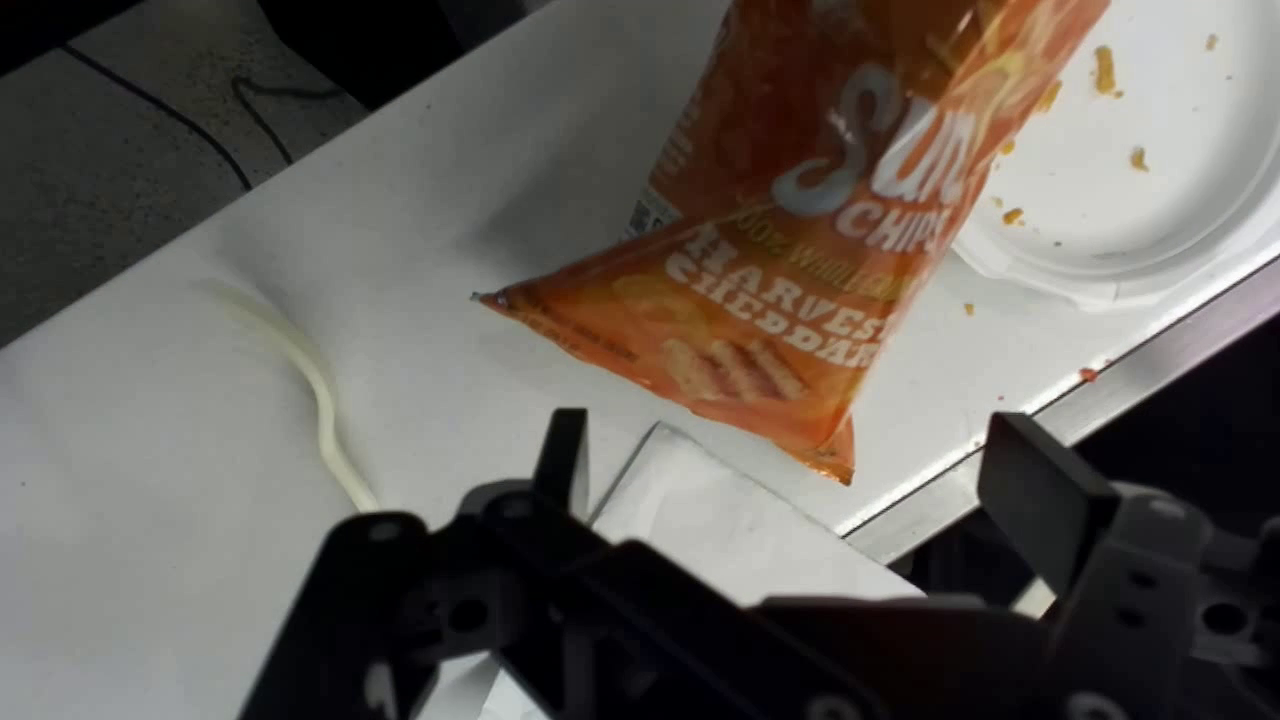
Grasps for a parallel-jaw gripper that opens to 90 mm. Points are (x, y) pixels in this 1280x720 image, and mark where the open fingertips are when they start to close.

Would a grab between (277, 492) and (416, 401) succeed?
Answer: Yes

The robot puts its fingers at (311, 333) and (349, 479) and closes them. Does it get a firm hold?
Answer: No

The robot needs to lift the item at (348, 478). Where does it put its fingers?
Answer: [[286, 437], [383, 396]]

